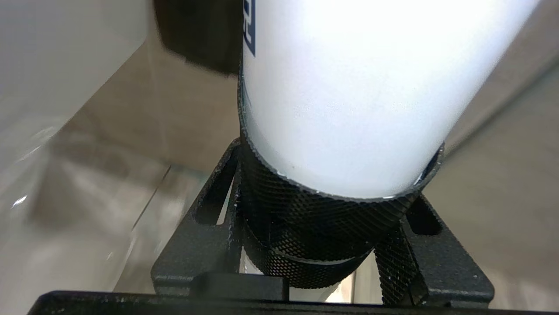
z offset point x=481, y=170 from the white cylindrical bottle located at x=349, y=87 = 0.29 m
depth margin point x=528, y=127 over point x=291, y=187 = 0.23 m
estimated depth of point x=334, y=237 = 0.07 m
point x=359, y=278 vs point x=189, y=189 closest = point x=359, y=278
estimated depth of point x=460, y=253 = 0.07 m
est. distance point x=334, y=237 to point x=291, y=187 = 0.02 m
